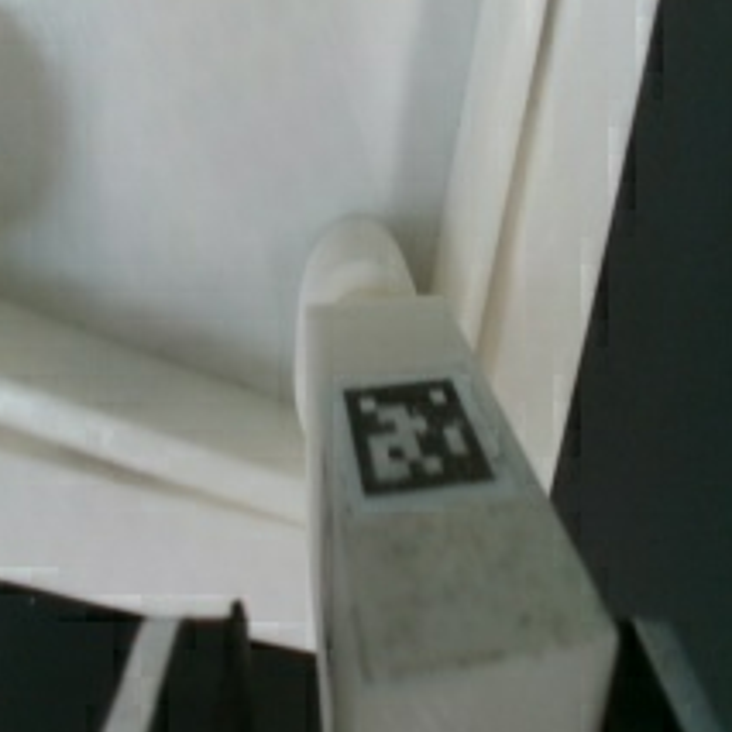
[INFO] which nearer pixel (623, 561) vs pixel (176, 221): pixel (176, 221)
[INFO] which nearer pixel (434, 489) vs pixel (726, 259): pixel (434, 489)
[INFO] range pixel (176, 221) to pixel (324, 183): 0.039 metres
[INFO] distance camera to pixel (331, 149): 0.143 metres
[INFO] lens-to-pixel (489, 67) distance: 0.126 metres
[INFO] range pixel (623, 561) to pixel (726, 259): 0.061 metres
